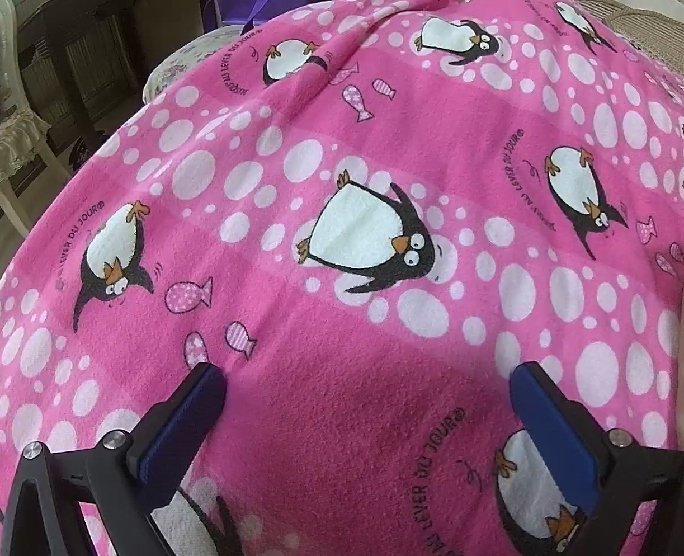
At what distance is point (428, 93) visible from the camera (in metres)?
0.16

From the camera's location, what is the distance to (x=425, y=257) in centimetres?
12.9

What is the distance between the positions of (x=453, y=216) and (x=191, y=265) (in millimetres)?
110

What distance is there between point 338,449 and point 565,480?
0.07 m

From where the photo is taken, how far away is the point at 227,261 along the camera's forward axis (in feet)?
0.43

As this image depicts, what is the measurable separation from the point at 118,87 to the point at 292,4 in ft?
6.71

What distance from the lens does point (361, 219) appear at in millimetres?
139

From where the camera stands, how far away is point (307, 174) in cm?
15.3

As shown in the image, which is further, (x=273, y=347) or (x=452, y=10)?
(x=452, y=10)

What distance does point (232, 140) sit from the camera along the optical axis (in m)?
0.16

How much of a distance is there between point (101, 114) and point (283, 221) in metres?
2.20

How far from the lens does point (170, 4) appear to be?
118.9cm

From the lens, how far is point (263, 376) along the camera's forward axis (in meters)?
0.11

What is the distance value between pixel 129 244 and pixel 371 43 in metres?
0.17

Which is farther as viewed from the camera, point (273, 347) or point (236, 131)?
point (236, 131)

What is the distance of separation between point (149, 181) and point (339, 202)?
9.6 cm

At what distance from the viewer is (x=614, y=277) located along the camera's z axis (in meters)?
0.12

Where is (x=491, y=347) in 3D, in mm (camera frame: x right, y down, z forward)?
(51, 24, 108)

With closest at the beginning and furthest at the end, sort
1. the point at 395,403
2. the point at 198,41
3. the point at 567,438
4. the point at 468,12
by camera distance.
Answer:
the point at 567,438
the point at 395,403
the point at 468,12
the point at 198,41

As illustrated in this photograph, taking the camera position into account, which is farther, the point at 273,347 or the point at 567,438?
the point at 273,347

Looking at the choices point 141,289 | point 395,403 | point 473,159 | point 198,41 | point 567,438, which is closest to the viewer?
point 567,438

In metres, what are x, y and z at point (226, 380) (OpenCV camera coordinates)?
(-0.039, 0.034, 0.106)

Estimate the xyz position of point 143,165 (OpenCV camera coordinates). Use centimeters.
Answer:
(-10.6, -5.8, 15.3)
